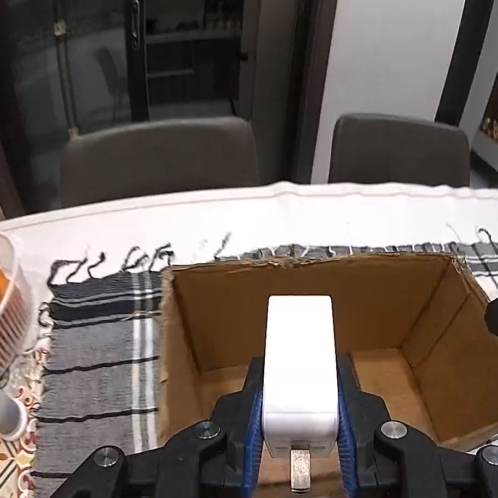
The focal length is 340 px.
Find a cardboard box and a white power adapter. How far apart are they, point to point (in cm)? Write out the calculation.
Cardboard box: at (407, 314), depth ≈ 31.1 cm
White power adapter: at (301, 393), depth ≈ 9.3 cm
Difference in the image plane ≈ 10.4 cm
Depth difference = 31.1 − 9.3 = 21.8 cm
Total distance = √(difference in the image plane² + depth difference²) = √(10.4² + 21.8²) = 24.2 cm
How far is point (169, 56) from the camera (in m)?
2.383
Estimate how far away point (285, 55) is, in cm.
125.3
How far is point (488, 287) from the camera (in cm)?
46.0
